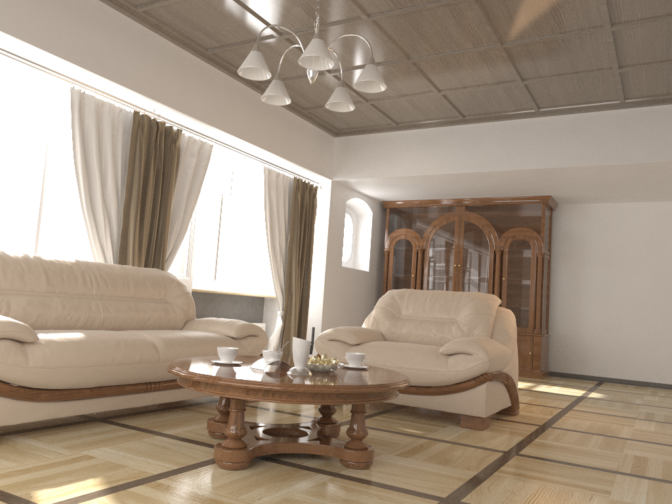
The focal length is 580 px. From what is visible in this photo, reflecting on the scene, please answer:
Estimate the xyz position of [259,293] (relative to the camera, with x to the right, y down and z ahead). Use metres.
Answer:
(-1.01, 0.54, 7.71)

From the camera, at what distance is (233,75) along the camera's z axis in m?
5.59

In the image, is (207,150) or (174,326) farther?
(207,150)

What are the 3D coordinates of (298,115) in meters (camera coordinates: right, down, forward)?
(-0.43, -1.56, 6.66)

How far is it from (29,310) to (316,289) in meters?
4.36

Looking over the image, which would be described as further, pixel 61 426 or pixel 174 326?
pixel 174 326

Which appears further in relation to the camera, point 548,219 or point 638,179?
point 548,219

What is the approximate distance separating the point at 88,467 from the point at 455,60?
423 centimetres

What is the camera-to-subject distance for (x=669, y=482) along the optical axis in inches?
107

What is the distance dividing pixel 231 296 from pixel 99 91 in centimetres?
320

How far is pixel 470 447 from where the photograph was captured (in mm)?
3130

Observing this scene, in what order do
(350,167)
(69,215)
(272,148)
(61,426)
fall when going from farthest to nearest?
(350,167) > (272,148) > (69,215) > (61,426)

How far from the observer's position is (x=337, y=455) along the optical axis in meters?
2.58

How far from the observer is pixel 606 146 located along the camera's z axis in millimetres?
5815

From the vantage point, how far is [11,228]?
445cm

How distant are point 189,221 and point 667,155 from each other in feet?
15.0

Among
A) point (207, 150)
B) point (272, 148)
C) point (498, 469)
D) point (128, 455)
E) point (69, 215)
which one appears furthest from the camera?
point (272, 148)

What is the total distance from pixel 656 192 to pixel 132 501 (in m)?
6.77

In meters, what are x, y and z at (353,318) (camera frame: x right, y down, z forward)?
(0.24, 0.91, 7.91)

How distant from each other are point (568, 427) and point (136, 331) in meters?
2.90

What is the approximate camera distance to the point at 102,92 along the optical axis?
4.49 m

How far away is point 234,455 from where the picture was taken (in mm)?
2392

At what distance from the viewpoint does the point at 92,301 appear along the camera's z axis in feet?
11.7
